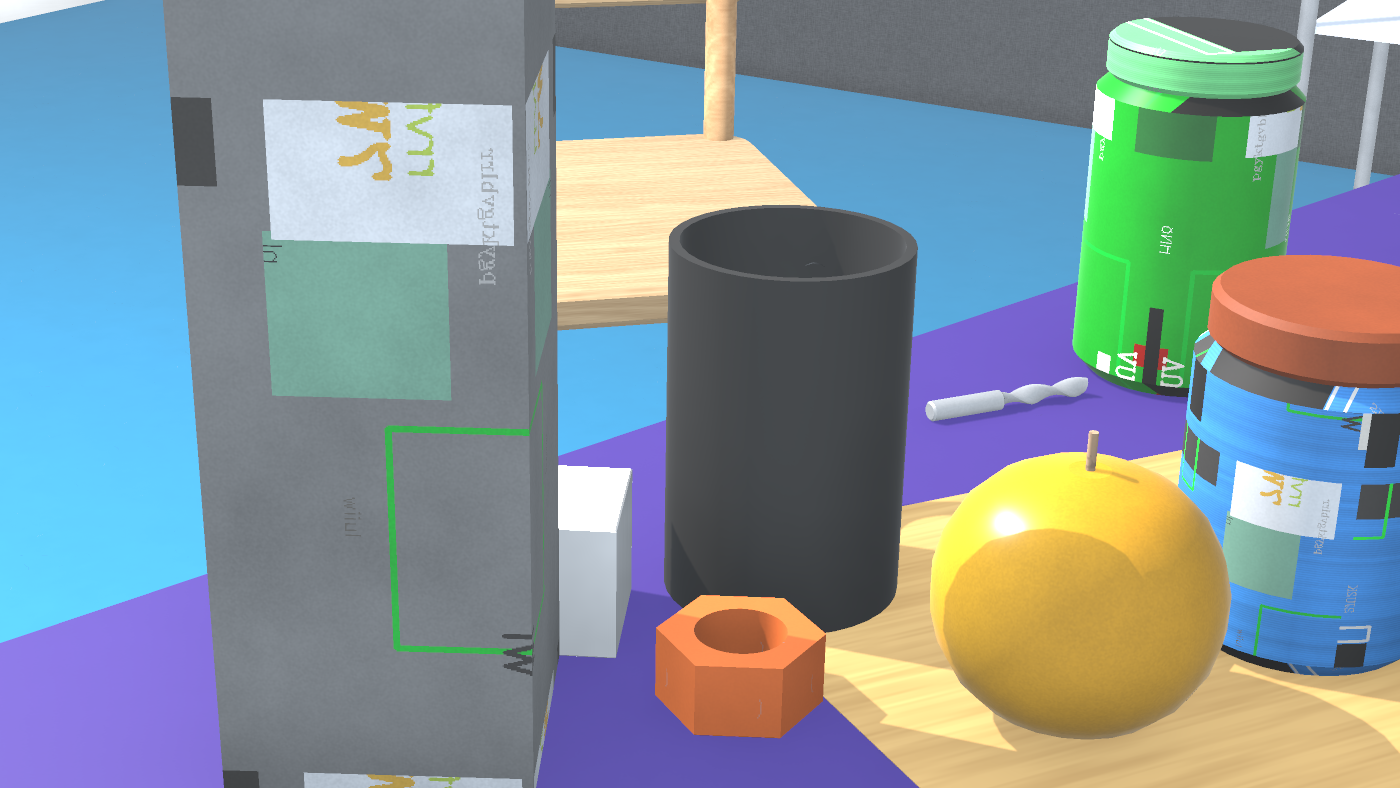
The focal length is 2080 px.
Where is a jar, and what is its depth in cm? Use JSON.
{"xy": [1181, 186], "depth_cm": 72.2}
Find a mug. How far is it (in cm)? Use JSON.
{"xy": [788, 408], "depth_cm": 55.8}
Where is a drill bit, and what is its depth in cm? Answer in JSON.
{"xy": [1002, 398], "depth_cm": 73.7}
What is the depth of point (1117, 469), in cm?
52.3
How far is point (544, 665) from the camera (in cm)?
52.3
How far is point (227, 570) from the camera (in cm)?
48.2
